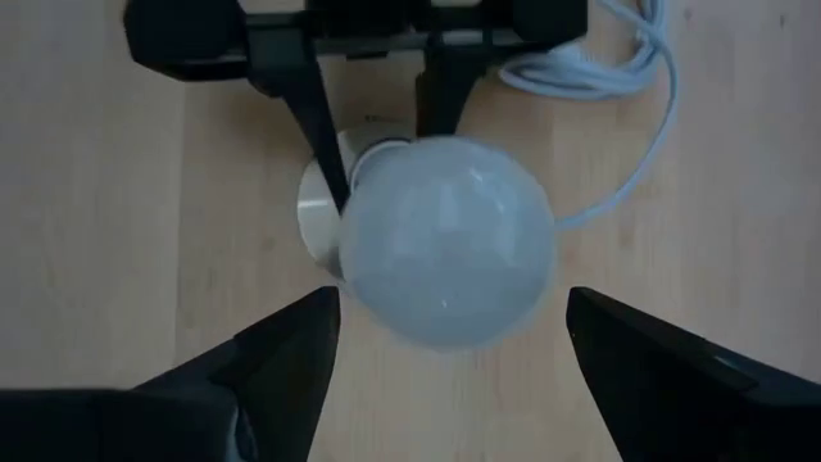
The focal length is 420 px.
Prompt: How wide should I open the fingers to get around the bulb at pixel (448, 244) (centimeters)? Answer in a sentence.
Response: Measured across, the bulb at pixel (448, 244) comes to 6.0 cm.

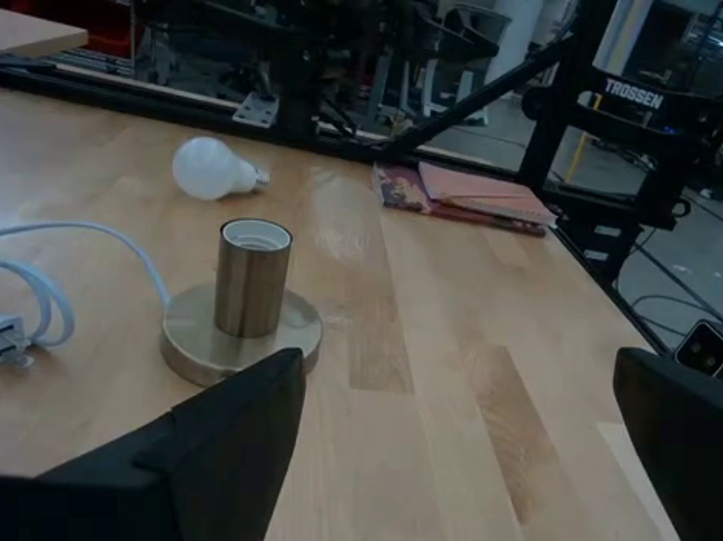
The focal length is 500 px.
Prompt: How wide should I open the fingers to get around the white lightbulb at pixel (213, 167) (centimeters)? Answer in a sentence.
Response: Measured across, the white lightbulb at pixel (213, 167) comes to 7.4 cm.

